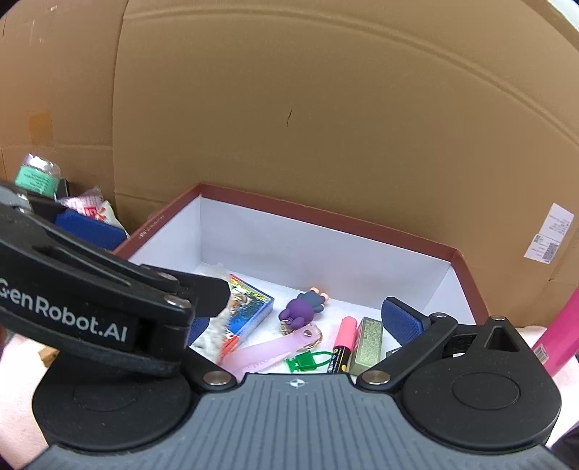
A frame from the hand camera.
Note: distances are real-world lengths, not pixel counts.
The estimated distance from point (186, 165) to point (308, 249) is 0.136 meters.
By my estimate, point (239, 426) is 0.043 meters from the camera.
The distance from the camera to point (195, 28) is 0.159 meters.
The distance from the camera to point (186, 165) minus the distance to point (385, 92) comes out to 0.043 meters.
Point (385, 92) lies at a distance from point (239, 426) of about 0.220 meters.
Point (308, 249) sits 0.244 meters from the camera.
Along the camera's viewing axis, point (211, 211) is 0.240 meters out.
In the real scene, point (195, 28) and point (103, 168) are separated by 0.171 meters, point to point.
